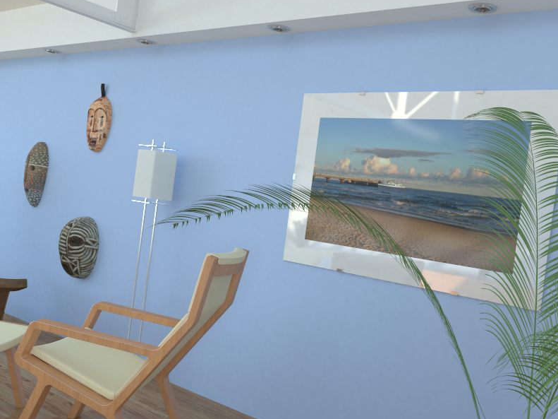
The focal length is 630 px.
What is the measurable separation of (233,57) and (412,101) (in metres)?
1.32

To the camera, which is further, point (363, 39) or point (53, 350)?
point (363, 39)

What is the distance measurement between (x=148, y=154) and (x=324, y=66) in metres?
1.27

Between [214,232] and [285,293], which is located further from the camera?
[214,232]

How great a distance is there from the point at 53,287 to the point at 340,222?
275cm

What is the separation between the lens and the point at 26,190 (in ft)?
17.1

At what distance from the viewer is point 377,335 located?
3.08 meters

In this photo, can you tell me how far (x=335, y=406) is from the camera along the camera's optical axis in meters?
3.21

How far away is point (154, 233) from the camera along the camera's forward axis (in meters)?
4.07

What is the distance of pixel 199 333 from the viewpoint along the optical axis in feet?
10.3

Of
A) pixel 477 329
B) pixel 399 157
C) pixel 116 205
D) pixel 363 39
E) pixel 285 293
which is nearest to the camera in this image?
pixel 477 329

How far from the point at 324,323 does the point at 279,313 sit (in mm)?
318

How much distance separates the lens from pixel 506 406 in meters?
2.65

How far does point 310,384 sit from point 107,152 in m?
2.37

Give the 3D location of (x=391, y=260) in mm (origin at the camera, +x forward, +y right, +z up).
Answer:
(3053, 555, -249)

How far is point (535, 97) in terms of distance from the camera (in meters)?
2.66

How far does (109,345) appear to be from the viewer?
261 cm

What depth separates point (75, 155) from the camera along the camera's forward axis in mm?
4934

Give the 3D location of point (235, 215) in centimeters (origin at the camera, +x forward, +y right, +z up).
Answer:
(377, -26, -3)

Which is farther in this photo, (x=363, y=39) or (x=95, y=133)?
(x=95, y=133)

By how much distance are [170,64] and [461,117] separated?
2.18 m

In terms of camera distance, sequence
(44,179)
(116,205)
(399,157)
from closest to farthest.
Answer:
(399,157) → (116,205) → (44,179)

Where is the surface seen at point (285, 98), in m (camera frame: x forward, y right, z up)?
(3.59, 0.04, 0.64)
